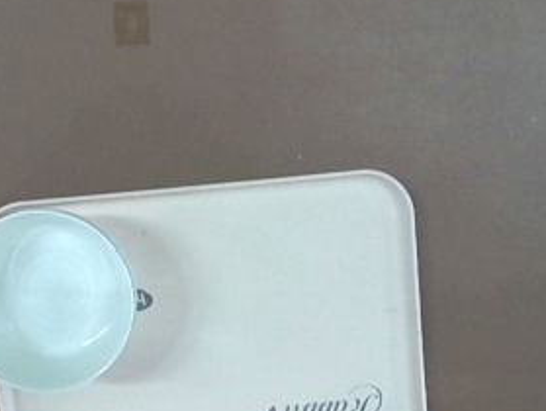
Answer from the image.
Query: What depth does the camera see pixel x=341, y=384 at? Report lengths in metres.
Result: Relative to the camera, pixel x=341, y=384 sits at a depth of 0.548m.
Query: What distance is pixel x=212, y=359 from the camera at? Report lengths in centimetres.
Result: Pixel x=212, y=359 sits 54.1cm from the camera.
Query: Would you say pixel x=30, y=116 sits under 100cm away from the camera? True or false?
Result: true
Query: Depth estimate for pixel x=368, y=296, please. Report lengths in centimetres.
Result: The estimated depth of pixel x=368, y=296 from the camera is 54.4cm.
